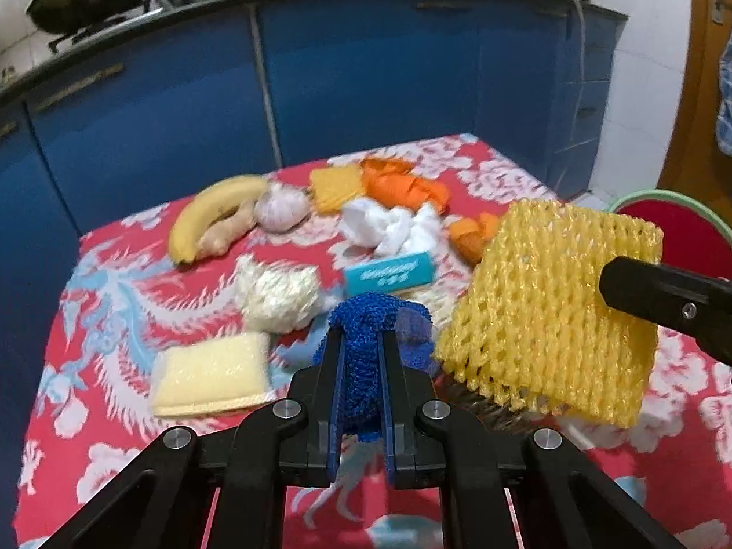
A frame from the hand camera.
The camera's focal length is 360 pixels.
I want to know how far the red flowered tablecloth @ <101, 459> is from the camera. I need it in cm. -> 16.3
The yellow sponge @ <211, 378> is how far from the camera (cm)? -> 20.1
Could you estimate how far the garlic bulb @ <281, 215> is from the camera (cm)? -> 33.0
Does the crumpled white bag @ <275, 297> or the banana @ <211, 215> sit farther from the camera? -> banana
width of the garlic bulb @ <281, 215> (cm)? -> 5.3
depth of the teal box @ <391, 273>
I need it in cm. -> 19.3
